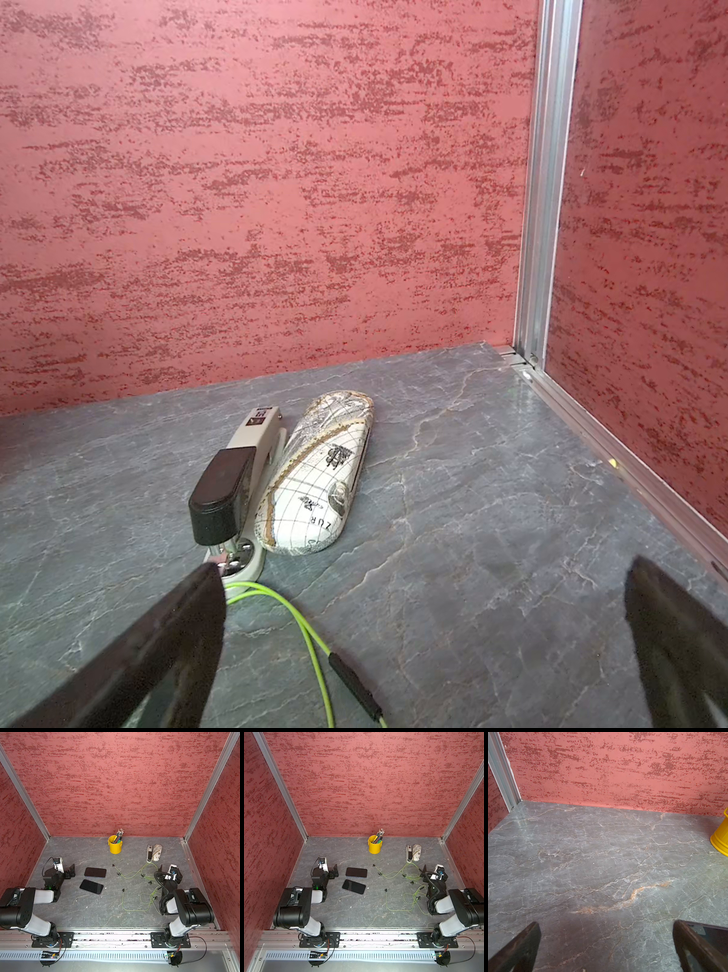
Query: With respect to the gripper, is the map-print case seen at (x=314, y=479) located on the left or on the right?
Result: Left.
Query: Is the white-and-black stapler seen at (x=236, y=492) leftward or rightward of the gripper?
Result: Left.
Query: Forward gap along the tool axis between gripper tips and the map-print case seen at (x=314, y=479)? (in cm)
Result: Approx. 15.3 cm.
